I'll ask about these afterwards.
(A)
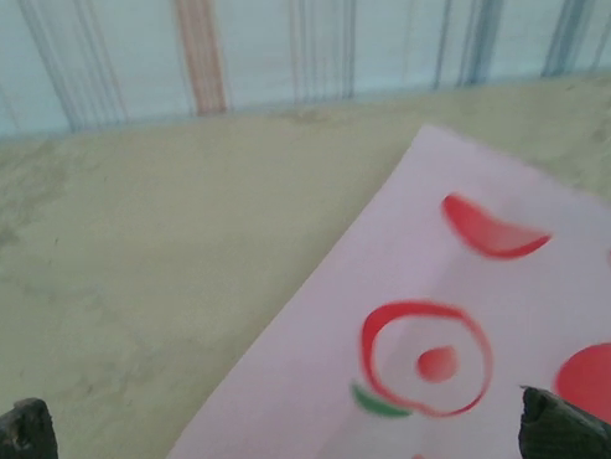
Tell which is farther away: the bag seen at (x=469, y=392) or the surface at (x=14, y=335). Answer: The surface at (x=14, y=335)
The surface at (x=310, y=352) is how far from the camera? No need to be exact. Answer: Around 0.24 metres
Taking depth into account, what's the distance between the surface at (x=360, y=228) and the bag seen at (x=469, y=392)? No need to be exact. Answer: Around 0.11 metres
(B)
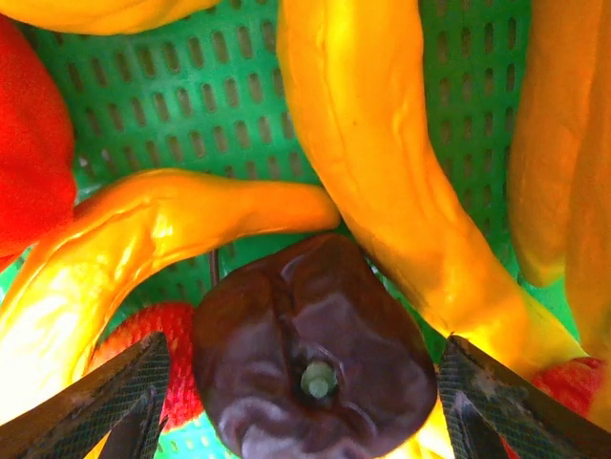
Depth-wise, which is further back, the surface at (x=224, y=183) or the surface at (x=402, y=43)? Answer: The surface at (x=224, y=183)
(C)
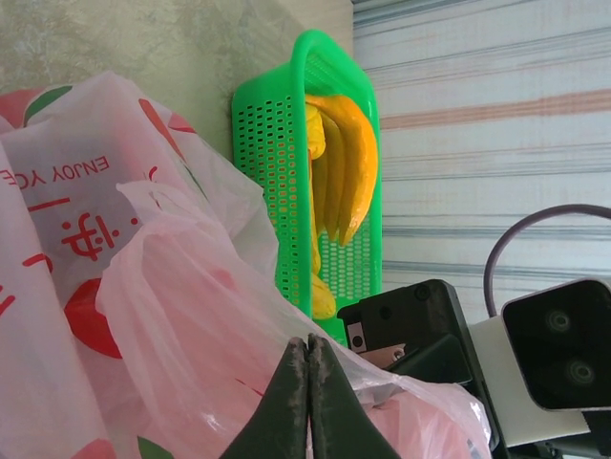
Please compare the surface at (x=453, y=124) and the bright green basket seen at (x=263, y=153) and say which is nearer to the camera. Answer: The bright green basket seen at (x=263, y=153)
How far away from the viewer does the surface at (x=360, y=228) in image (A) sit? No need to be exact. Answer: Around 0.29 metres
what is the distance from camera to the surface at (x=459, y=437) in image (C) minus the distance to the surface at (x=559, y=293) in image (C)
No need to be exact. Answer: Around -0.02 metres
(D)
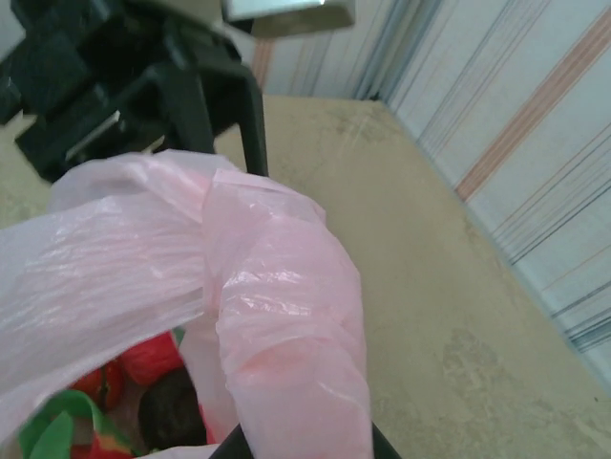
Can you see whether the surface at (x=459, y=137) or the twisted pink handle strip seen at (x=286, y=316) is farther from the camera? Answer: The surface at (x=459, y=137)
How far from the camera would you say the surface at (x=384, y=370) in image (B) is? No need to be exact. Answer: Around 0.08 metres
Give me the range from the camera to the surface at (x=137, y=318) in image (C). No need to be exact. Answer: Around 0.12 metres
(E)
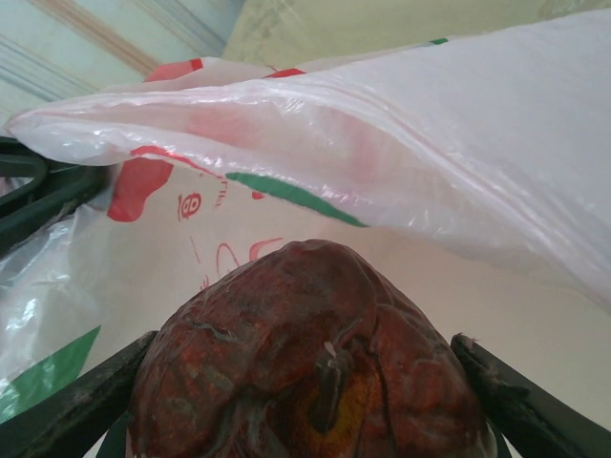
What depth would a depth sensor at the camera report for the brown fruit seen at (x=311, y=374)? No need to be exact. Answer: Around 0.07 metres
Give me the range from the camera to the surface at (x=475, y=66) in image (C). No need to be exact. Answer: Around 0.70 metres
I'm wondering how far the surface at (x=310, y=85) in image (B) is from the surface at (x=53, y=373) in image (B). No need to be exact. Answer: Around 0.10 metres
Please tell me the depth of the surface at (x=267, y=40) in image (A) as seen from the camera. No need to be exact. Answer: Around 0.45 metres
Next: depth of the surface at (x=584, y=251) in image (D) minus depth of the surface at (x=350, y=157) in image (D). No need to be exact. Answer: Around -0.11 metres
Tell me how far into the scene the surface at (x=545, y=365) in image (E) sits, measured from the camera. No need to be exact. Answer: Around 0.25 metres
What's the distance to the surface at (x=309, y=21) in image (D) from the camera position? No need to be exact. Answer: Around 0.13 metres
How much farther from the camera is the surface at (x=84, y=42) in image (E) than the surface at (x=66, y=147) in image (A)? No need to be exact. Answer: 0.10 metres
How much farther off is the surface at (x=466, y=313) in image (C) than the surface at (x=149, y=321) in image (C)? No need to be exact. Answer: Around 0.60 metres
